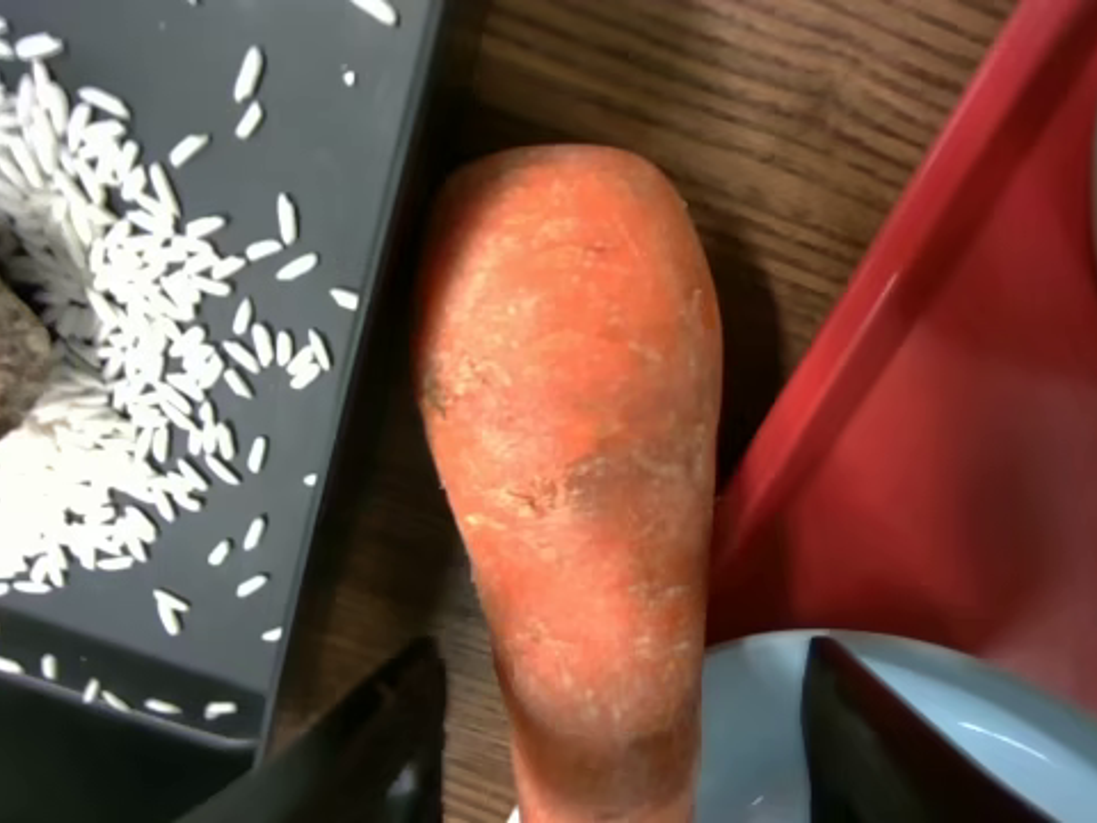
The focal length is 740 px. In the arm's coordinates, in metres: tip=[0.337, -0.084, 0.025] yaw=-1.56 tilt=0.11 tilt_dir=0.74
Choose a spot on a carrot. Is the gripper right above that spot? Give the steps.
Carrot: at (570, 316)
Where the gripper would land: (622, 675)
Offset right in the image: about -0.007 m
Offset up in the image: about 0.046 m
Image right, in the arm's axes = (cos(yaw), sin(yaw)) = (cos(-1.56), sin(-1.56)) = (0.011, -1.000)
Image up, in the arm's axes = (-sin(yaw), cos(yaw)) = (1.000, 0.011)
Move = offset right * image right + offset up * image up = -0.007 * (0.011, -1.000) + 0.046 * (1.000, 0.011) = (0.046, 0.008) m
Goal = tip + move = (0.337, -0.084) + (0.046, 0.008) = (0.383, -0.076) m
Distance to move = sqrt(0.046^2 + 0.008^2) = 0.047 m
Lined up (within 0.02 m)? 0.047 >= 0.02, so no
